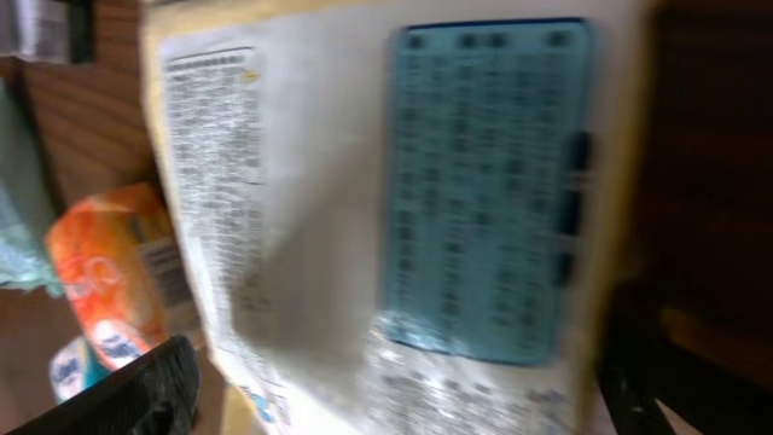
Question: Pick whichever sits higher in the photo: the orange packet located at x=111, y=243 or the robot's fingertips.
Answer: the orange packet located at x=111, y=243

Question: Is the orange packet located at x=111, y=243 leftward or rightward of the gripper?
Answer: left

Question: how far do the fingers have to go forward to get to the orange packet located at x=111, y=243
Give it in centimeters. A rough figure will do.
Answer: ~6cm

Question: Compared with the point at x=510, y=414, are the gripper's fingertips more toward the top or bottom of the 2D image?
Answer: top

